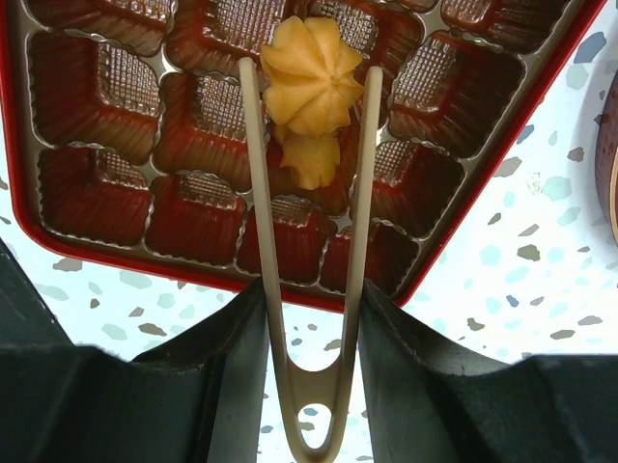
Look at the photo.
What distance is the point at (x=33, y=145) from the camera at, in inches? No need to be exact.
around 6 in

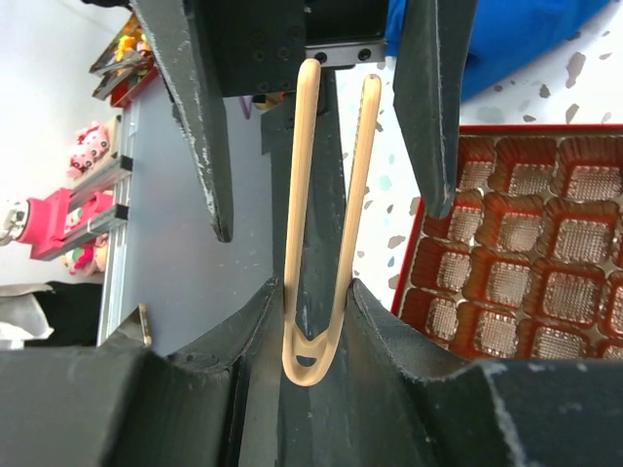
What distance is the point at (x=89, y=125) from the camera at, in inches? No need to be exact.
around 87 in

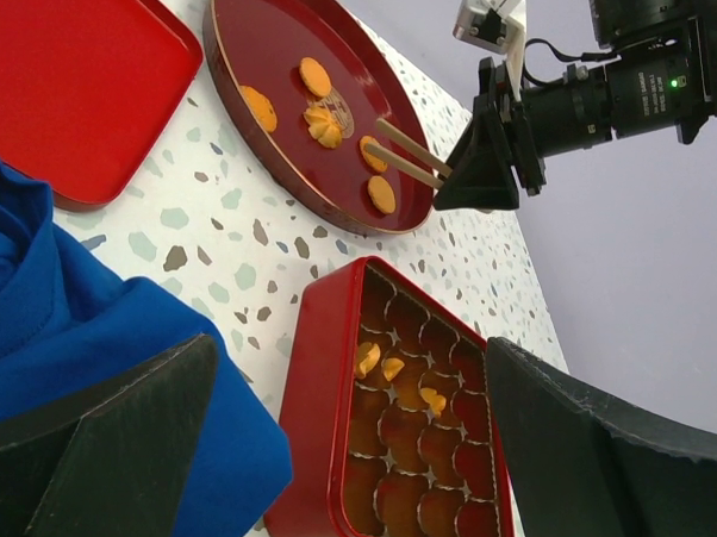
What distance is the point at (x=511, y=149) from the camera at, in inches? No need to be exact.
around 14 in

